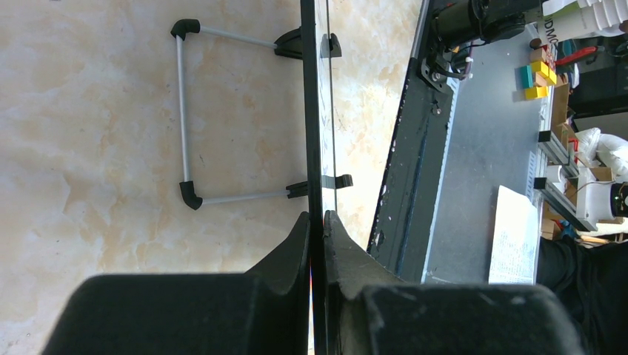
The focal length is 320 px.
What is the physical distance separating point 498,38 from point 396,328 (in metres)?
0.515

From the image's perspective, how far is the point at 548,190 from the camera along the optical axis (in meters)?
0.776

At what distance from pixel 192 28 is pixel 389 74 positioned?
10.46 inches

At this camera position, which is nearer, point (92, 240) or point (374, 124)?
point (92, 240)

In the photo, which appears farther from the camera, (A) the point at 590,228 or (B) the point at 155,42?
(A) the point at 590,228

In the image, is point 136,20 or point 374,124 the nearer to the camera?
point 136,20

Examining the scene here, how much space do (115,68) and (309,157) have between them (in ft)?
0.647

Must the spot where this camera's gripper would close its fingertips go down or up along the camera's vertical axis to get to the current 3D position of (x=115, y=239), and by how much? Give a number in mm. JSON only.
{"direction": "down", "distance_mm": 27}

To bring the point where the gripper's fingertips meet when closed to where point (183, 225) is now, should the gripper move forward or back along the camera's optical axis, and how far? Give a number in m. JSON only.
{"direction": "forward", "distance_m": 0.115}

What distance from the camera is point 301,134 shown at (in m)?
0.342

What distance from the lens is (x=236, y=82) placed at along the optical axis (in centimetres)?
29.8

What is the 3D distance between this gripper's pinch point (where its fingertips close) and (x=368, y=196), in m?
0.266

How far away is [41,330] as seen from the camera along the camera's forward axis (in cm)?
20.7

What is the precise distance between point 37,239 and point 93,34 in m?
0.148

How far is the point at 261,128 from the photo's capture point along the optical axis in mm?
312

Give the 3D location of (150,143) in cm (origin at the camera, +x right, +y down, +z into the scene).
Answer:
(-13.3, -2.7, 25.1)

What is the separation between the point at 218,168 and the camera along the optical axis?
284 millimetres

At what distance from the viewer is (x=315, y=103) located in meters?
0.129

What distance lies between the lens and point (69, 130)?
21.9 centimetres

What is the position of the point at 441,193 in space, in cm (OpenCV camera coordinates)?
(19.4, 2.5, 50.7)

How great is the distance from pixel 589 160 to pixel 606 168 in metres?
0.171

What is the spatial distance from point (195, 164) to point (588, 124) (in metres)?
3.828

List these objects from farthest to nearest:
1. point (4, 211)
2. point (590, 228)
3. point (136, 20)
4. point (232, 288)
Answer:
point (590, 228), point (136, 20), point (4, 211), point (232, 288)

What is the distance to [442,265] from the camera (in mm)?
500

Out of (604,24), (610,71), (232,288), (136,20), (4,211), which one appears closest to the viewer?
(232,288)

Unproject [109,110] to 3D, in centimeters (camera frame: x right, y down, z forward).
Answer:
(-15.5, -4.9, 23.4)

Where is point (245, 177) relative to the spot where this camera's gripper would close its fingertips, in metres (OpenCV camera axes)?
(-0.069, -0.019, 0.151)
